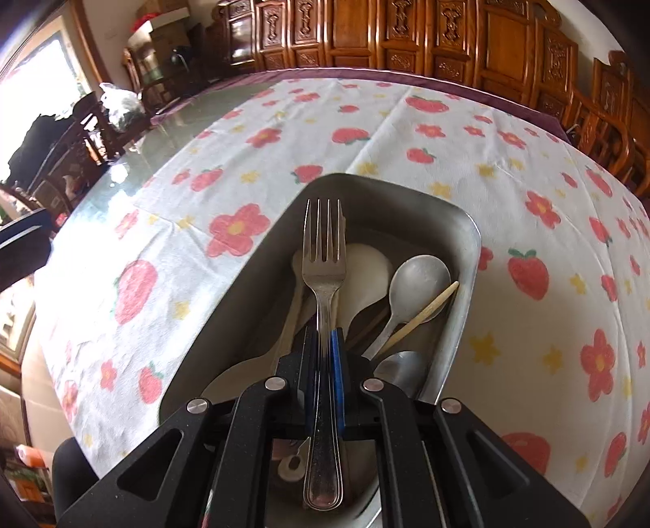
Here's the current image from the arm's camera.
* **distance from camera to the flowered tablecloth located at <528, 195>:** 21.0 cm
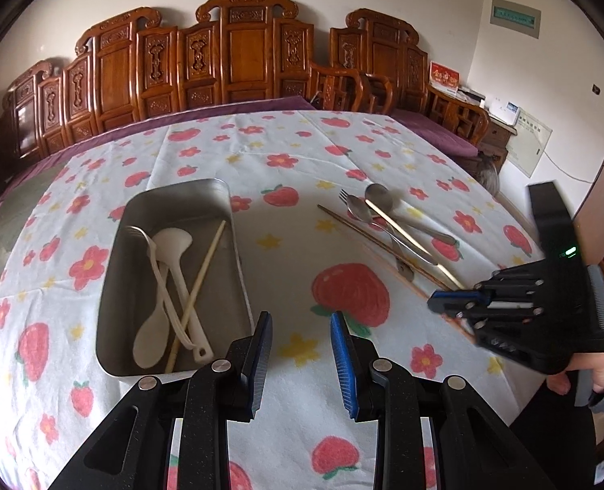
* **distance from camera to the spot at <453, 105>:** 109.7 cm
